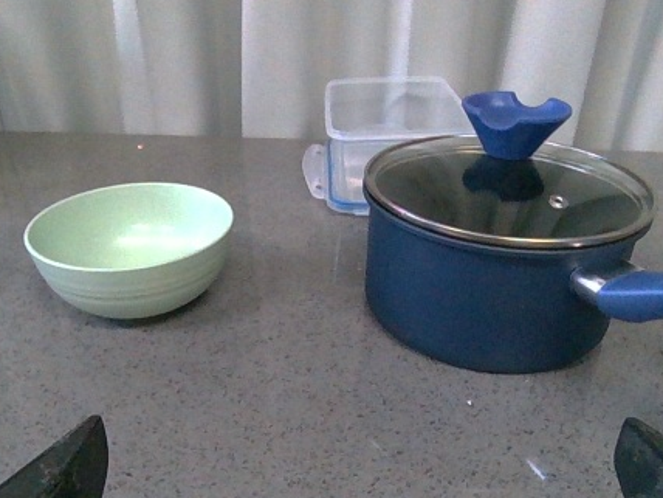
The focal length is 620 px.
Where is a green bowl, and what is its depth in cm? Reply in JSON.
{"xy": [130, 244], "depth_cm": 47.2}
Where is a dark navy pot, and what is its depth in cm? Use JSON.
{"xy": [501, 280], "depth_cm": 32.5}
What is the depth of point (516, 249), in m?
0.312
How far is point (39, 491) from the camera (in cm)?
7.9
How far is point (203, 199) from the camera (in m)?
0.450
